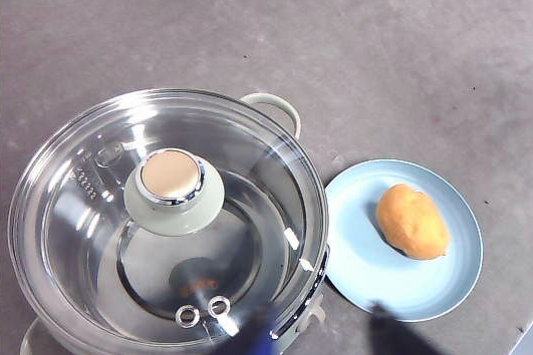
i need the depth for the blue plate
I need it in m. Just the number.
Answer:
0.525
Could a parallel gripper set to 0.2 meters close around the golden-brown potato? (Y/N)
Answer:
Y
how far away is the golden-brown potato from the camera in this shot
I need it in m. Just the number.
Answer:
0.499
